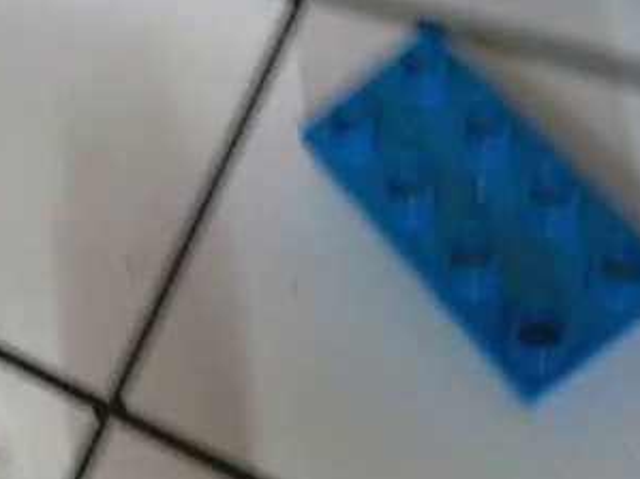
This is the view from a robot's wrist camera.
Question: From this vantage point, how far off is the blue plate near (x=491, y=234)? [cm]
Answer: 14.5 cm

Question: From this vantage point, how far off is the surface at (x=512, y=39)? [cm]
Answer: 17.6 cm

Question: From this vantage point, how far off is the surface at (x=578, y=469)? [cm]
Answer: 15.2 cm

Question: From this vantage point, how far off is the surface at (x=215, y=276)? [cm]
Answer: 17.3 cm

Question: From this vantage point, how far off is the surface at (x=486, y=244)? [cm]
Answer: 14.5 cm

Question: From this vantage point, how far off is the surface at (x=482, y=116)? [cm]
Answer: 15.0 cm

